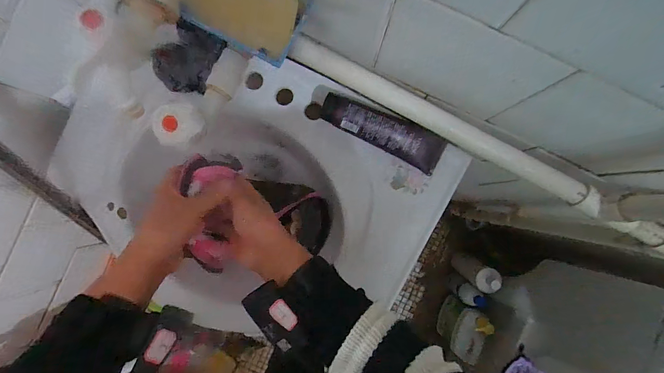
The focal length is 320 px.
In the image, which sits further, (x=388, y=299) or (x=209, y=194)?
(x=388, y=299)

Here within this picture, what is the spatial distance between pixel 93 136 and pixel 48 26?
0.163 m

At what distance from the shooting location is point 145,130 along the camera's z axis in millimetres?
525

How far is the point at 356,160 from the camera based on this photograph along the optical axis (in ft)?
1.576

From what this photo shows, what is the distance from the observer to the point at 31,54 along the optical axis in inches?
17.94

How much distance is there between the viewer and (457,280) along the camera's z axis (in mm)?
1049

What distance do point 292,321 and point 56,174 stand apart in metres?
0.500

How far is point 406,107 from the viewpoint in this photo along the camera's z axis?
356 mm

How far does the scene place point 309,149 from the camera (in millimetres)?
508

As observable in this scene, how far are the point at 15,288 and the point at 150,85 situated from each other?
1.679 ft

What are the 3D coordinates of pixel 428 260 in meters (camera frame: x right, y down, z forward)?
(0.363, 0.275, 1.183)

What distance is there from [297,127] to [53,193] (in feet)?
1.279

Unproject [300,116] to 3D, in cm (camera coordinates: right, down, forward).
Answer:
(-5.1, -11.2, 50.1)

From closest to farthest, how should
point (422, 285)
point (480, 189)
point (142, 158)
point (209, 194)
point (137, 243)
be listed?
1. point (137, 243)
2. point (209, 194)
3. point (142, 158)
4. point (480, 189)
5. point (422, 285)

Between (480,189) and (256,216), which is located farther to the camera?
(480,189)

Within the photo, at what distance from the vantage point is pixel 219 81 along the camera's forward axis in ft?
1.111

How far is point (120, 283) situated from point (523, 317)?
0.892m

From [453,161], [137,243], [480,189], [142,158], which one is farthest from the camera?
[480,189]

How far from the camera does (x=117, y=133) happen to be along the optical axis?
1.710ft

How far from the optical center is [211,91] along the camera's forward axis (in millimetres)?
334

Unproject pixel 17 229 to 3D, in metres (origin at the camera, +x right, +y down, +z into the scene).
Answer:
(-0.553, 0.075, 0.556)

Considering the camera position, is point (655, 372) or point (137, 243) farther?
point (655, 372)

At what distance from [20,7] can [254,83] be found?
1.015 ft
